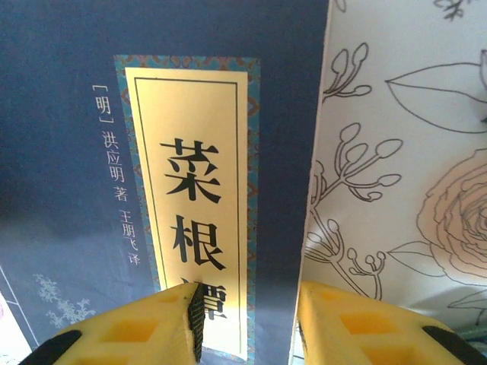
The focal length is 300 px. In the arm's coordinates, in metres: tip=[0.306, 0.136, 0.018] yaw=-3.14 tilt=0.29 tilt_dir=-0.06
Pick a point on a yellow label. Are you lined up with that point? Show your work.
Yellow label: pixel (190, 191)
Going straight down, the gripper lands at: (249, 295)
Offset right in the image ≈ -0.013 m
Offset up in the image ≈ 0.038 m
Image right, in the arm's axes = (cos(yaw), sin(yaw)) = (cos(-3.14), sin(-3.14)) = (-1.000, -0.002)
Image up, in the arm's axes = (-sin(yaw), cos(yaw)) = (0.002, -1.000)
Move = offset right · image right + offset up · image up = -0.013 · (-1.000, -0.002) + 0.038 · (0.002, -1.000) = (0.013, -0.038) m
Target = tip + move = (0.306, 0.136) + (0.013, -0.038) = (0.319, 0.098) m
Distance to move = √(0.013² + (-0.038)²) = 0.040 m
Lined up (within 0.02 m)? 0.040 ≥ 0.02, so no
